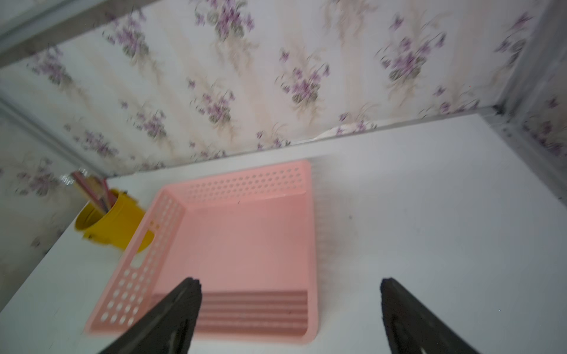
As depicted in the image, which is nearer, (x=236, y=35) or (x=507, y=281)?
(x=507, y=281)

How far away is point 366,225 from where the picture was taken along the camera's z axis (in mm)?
344

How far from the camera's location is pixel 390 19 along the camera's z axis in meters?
0.366

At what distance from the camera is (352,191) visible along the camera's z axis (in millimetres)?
393

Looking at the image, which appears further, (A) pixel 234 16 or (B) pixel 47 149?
(B) pixel 47 149

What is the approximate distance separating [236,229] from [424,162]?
1.303 feet

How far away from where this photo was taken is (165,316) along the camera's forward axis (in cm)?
7.7

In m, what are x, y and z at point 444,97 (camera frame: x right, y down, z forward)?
(0.364, -0.165, 0.448)

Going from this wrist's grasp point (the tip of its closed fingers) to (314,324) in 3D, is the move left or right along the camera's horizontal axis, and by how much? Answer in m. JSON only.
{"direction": "right", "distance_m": 0.033}

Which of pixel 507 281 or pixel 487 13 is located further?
pixel 487 13

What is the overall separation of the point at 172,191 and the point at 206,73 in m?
0.268

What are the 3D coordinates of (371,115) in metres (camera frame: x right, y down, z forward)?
(0.218, -0.140, 0.491)

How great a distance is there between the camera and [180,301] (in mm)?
84

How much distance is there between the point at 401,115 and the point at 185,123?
57.1cm

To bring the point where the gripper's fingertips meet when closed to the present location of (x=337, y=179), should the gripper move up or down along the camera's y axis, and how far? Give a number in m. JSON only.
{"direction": "up", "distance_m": 0.045}

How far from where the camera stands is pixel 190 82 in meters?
0.481

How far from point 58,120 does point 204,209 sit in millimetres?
545

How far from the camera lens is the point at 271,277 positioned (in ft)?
1.097

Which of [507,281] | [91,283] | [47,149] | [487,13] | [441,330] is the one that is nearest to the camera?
[441,330]

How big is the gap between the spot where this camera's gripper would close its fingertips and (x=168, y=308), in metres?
0.049

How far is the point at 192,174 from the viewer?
1.914 ft

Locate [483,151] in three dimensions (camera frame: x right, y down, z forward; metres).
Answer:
(0.374, -0.044, 0.370)

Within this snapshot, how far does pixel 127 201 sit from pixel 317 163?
43.6cm

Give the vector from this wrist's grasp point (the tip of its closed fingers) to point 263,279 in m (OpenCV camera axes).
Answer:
(-0.033, 0.112, 0.240)

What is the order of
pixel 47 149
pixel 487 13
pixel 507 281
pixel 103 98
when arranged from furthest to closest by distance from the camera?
pixel 47 149 → pixel 103 98 → pixel 487 13 → pixel 507 281

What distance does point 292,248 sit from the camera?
1.164ft

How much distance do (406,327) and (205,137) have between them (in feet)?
1.998
